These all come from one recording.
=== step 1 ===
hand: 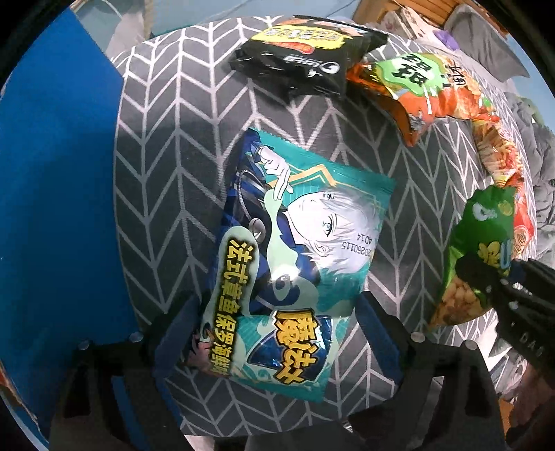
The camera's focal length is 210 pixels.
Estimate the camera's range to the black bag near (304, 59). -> 8.9cm
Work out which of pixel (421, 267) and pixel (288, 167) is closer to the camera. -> pixel (288, 167)
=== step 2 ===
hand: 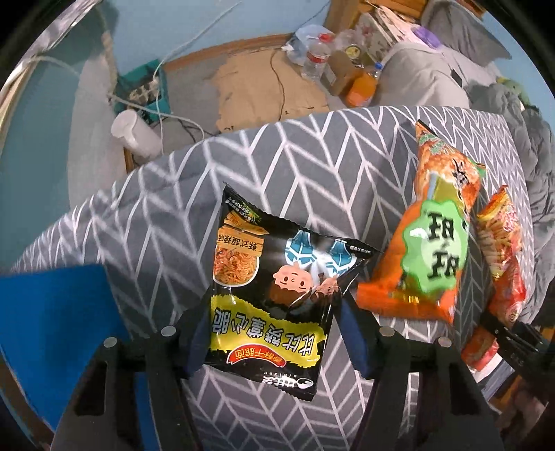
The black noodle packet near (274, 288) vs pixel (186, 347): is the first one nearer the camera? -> no
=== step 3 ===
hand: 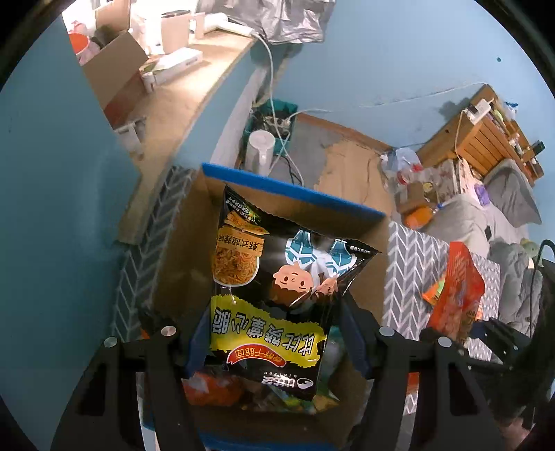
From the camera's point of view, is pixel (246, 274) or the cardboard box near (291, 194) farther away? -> the cardboard box near (291, 194)
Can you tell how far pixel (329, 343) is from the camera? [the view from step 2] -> 13.8cm
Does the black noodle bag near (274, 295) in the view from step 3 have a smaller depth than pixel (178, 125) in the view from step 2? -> yes
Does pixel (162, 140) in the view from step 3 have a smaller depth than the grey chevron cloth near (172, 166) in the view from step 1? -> no
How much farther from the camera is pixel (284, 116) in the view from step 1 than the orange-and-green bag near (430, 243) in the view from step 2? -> 2.7cm
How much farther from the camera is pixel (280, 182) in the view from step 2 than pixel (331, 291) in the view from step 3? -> 4.4cm
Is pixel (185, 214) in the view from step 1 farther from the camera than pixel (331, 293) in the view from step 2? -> yes
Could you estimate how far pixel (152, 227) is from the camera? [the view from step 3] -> 28.6cm
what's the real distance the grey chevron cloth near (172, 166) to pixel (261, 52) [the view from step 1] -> 9.3cm
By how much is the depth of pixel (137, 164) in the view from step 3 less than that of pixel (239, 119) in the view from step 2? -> 56.9cm
